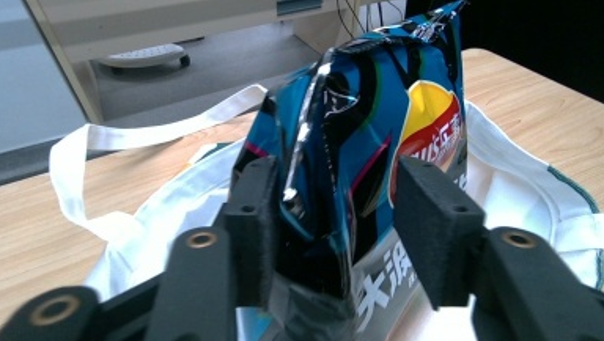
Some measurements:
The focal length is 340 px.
In terms of distance to the camera, which is greater: the point at (565, 209) or the point at (214, 0)? Tell me briefly.
The point at (214, 0).

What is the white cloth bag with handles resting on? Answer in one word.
Table

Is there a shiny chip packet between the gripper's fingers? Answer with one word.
Yes

Which is the closer of the two, the point at (379, 172) or the point at (104, 315)? Tell me briefly.
The closer one is the point at (104, 315).

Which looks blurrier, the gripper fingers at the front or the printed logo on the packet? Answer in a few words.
The gripper fingers

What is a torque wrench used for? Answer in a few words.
Tightening bolts to a set torque

The tote bag located at (519, 187) vs the point at (318, 121): how much deeper into the scene is the first in m? Tell me briefly.
Close to 0.172 metres.

